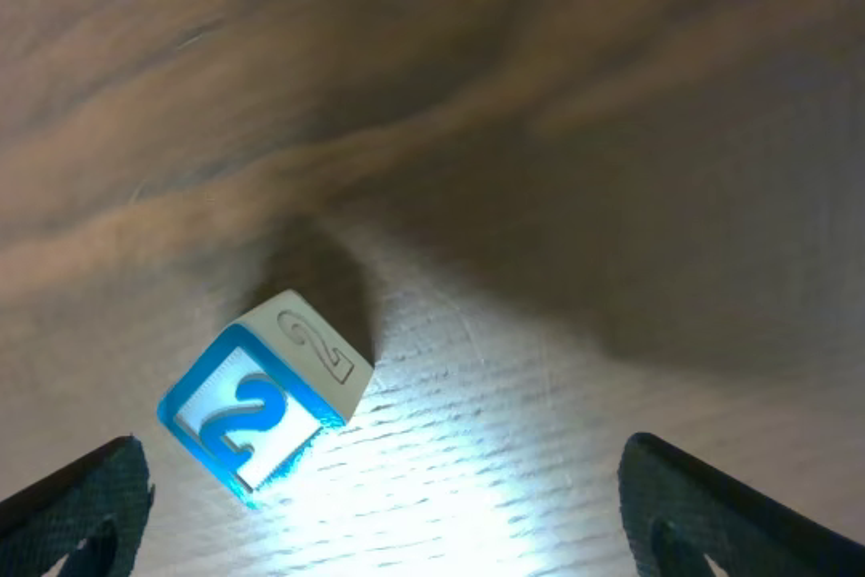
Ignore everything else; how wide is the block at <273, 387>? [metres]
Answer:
0.026 metres
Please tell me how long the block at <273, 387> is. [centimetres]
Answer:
3.8 centimetres
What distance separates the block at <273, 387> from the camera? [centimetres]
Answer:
9.7 centimetres
